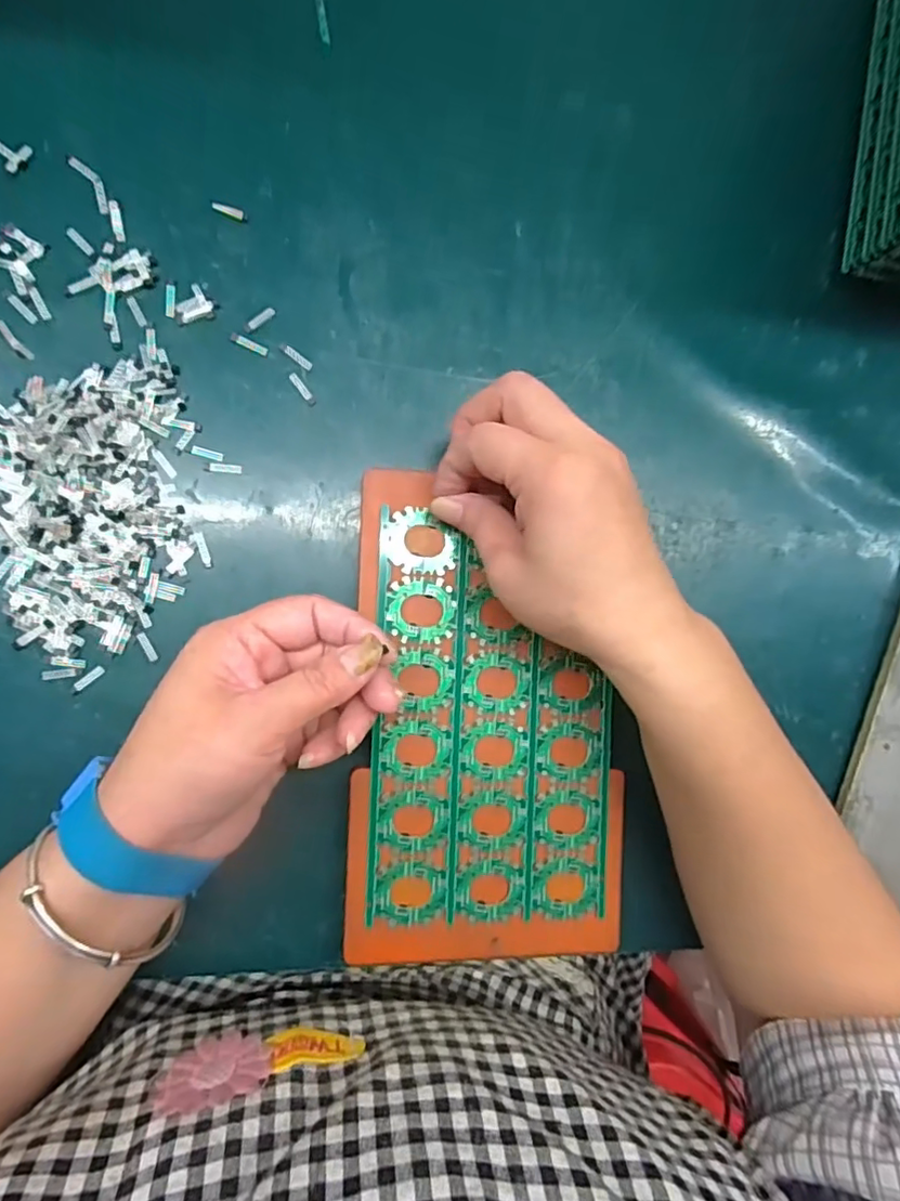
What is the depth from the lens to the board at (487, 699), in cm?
30.6
